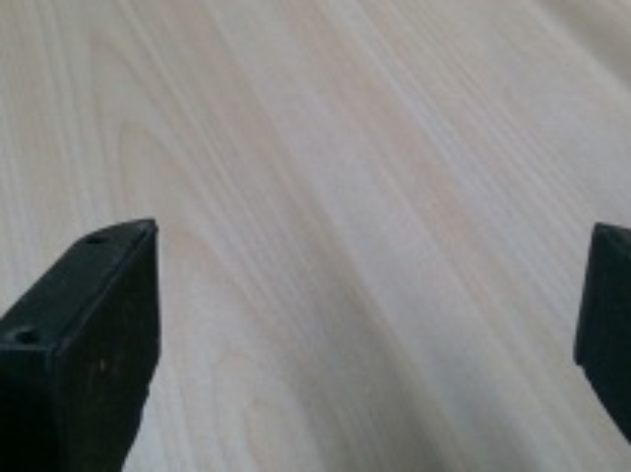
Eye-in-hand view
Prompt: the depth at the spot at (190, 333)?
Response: Close to 15.8 centimetres.

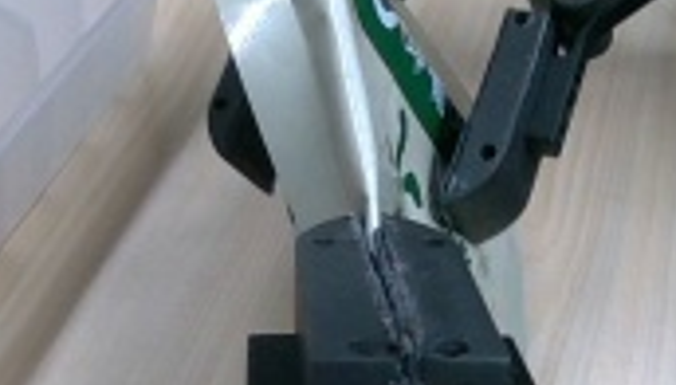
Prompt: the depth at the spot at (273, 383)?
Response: Close to 8.5 centimetres.

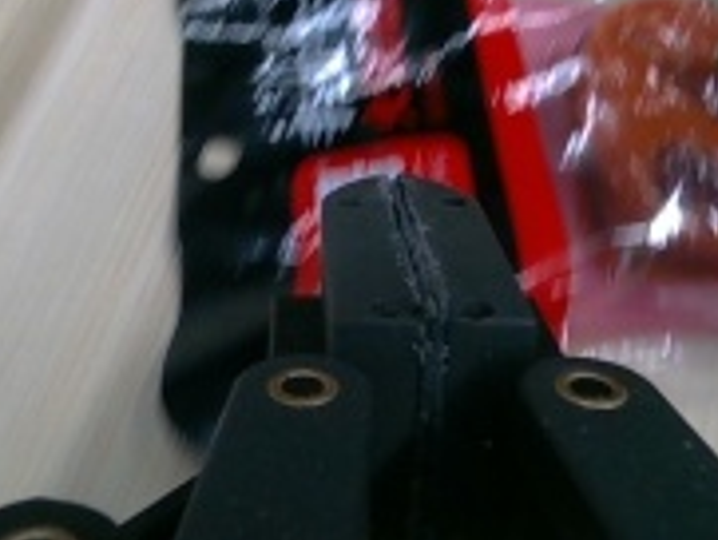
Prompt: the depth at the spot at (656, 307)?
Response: Close to 15.7 centimetres.

